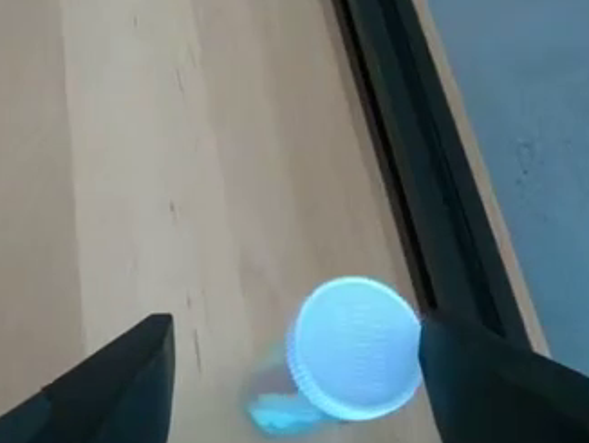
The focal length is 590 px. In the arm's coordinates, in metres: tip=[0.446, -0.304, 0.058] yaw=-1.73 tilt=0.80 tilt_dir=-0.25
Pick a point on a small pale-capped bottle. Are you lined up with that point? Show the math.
Small pale-capped bottle: at (355, 351)
Spot straight below the gripper: (310, 343)
Offset right in the picture ≈ 0.008 m
Offset up in the picture ≈ -0.002 m
Picture right, in the arm's axes = (cos(yaw), sin(yaw)) = (cos(-1.73), sin(-1.73)) = (-0.159, -0.987)
Picture up, in the arm's axes = (-sin(yaw), cos(yaw)) = (0.987, -0.159)
Move = offset right * picture right + offset up * picture up = 0.008 * (-0.159, -0.987) + (-0.002) * (0.987, -0.159) = (-0.003, -0.008) m
Target = tip + move = (0.446, -0.304) + (-0.003, -0.008) = (0.443, -0.312) m
Distance to move = sqrt((-0.003)^2 + (-0.008)^2) = 0.009 m
Lined up (within 0.02 m)? 0.009 < 0.02, so yes
